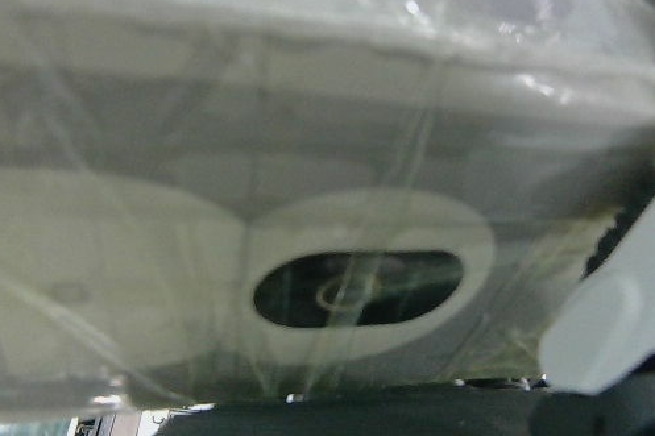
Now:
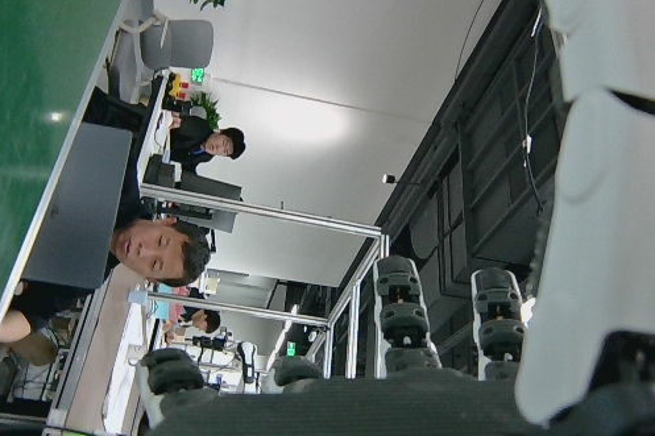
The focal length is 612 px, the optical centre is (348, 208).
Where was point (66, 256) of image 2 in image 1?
hidden
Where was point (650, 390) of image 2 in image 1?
on the gripper
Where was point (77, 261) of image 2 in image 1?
hidden
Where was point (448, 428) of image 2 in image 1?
on the gripper
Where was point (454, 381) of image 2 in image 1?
on the gripper
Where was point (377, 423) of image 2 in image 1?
on the gripper
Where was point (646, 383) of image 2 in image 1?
on the gripper
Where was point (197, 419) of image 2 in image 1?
on the gripper
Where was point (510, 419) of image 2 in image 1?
on the gripper
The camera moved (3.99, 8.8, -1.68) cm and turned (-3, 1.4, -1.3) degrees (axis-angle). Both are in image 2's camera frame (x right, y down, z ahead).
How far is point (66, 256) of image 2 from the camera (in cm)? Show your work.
Same point in image 1: hidden, so can't triangulate
Estimated depth ≈ 116.2 cm
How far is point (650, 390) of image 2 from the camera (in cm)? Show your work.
Same point in image 1: it moves with the camera, so can't triangulate
Estimated depth ≈ 9.6 cm
